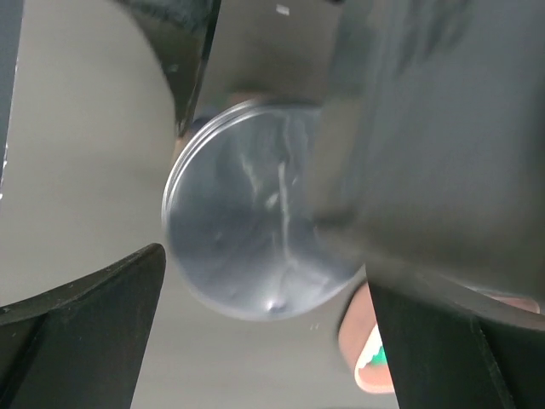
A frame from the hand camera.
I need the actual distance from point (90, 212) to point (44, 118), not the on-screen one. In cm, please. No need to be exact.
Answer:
~6 cm
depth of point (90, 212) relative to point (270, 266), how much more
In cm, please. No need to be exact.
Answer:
By about 8 cm.
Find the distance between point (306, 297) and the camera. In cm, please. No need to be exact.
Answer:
13 cm.
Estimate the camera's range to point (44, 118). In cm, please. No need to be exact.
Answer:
It's 17 cm away.
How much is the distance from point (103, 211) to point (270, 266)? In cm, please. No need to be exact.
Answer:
I'd say 13 cm.
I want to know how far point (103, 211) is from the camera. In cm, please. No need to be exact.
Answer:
Roughly 20 cm from the viewpoint.
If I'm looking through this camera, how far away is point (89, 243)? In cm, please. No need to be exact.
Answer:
Roughly 21 cm.
